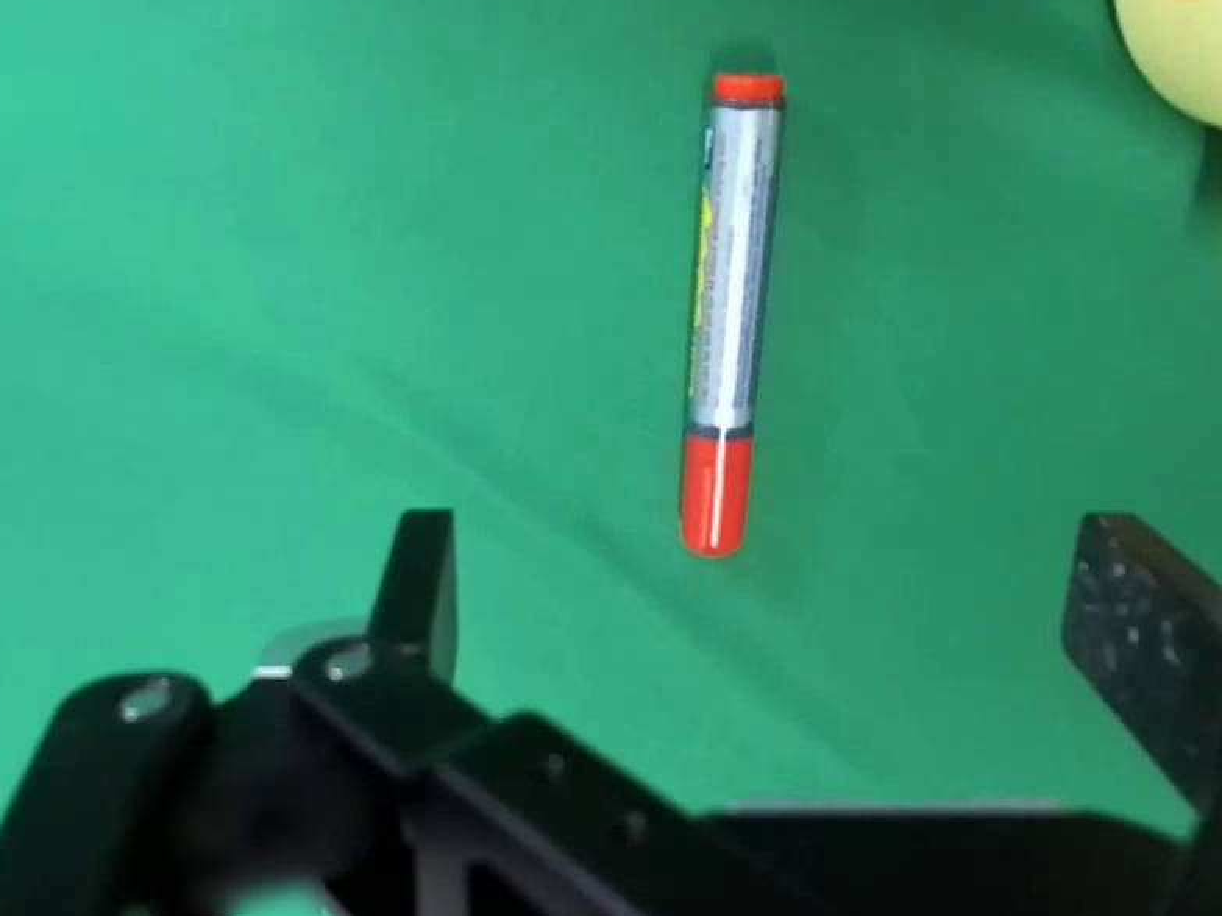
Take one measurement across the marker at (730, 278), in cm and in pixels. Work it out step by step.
Actual span ~ 13.0 cm
Edges: (707, 556), (747, 76)
Apparent span = sqrt((747 - 707)**2 + (556 - 76)**2) = 482 px
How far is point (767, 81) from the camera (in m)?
0.278
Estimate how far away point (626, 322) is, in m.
0.310
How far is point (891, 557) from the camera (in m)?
0.338
